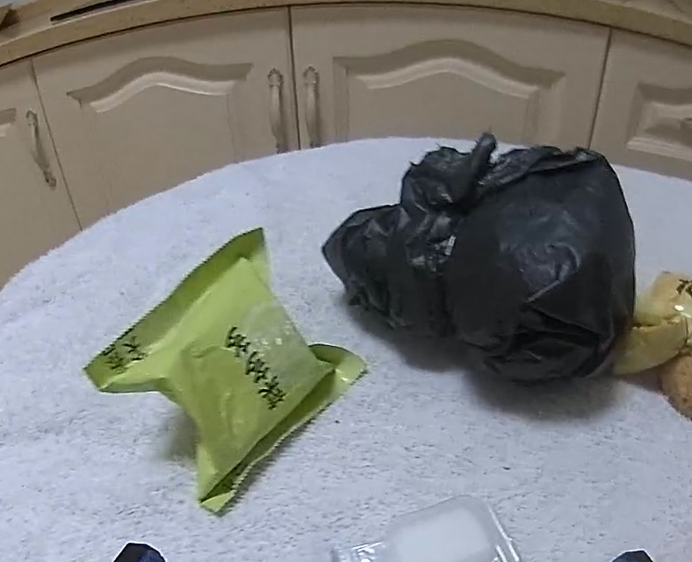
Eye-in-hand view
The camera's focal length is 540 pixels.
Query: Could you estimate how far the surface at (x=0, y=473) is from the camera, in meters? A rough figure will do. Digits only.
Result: 0.21
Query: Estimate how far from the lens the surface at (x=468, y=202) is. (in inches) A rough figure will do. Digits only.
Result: 8
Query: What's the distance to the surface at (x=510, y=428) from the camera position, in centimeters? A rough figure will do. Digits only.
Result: 20
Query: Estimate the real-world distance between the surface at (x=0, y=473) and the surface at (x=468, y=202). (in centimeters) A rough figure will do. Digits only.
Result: 24
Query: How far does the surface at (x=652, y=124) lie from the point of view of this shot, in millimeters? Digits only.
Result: 776
